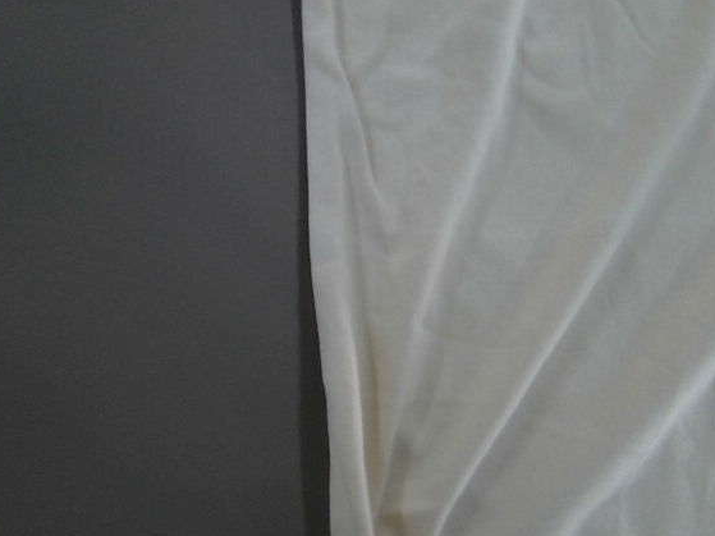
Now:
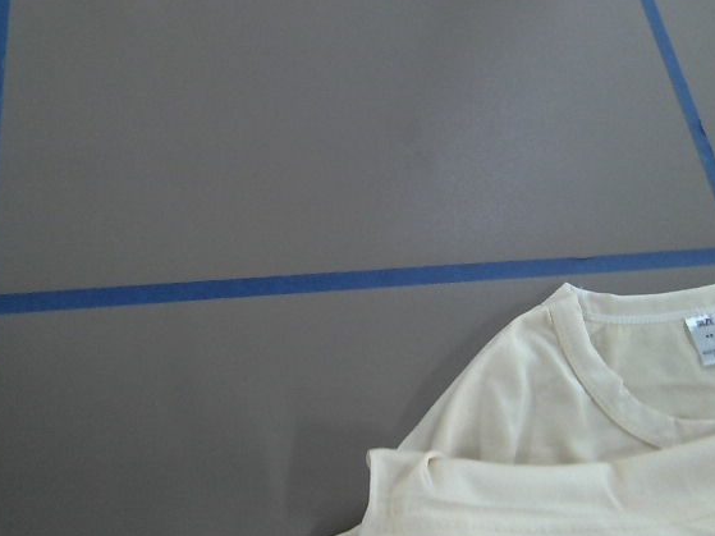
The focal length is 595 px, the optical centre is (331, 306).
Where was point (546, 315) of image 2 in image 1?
out of view
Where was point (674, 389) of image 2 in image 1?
out of view
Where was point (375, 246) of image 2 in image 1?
out of view
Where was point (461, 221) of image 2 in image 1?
out of view
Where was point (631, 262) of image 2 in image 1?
out of view
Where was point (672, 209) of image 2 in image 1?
out of view
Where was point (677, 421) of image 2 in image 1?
out of view
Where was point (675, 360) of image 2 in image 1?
out of view
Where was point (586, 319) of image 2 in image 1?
out of view
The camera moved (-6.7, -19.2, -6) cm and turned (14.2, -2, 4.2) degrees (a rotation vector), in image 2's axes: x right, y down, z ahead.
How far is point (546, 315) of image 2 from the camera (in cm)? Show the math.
In image 1: out of view, so can't triangulate
Depth by eye ≈ 30.3 cm
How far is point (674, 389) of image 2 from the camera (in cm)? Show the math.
In image 1: out of view, so can't triangulate
Depth by eye ≈ 29.6 cm
